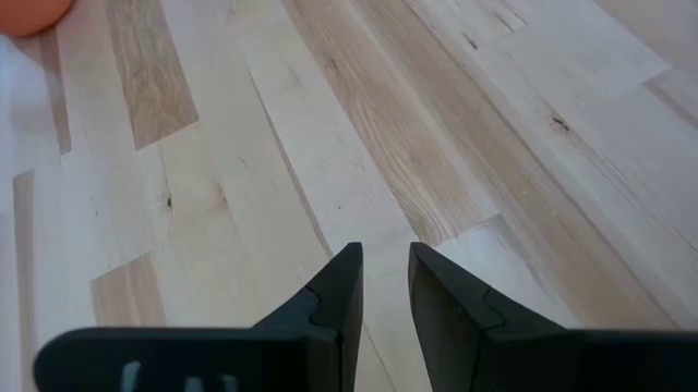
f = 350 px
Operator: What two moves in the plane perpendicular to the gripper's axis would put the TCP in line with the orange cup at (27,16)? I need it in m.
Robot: left: 0.272, up: 0.094
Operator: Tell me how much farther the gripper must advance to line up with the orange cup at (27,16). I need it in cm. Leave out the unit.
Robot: 21.8
